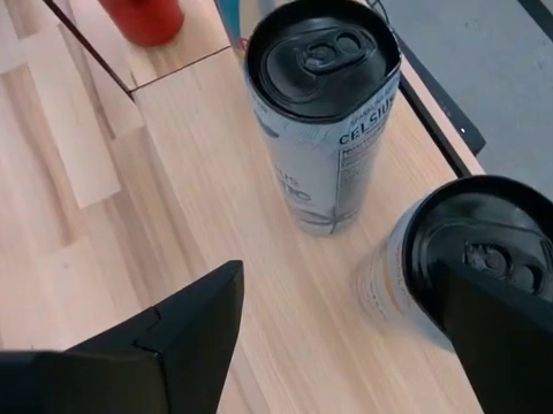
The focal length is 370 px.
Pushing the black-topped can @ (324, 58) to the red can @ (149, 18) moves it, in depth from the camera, farther
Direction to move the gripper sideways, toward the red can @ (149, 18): left.
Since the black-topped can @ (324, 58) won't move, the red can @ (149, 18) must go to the right in the image to meet it.
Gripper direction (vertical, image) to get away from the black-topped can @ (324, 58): down.
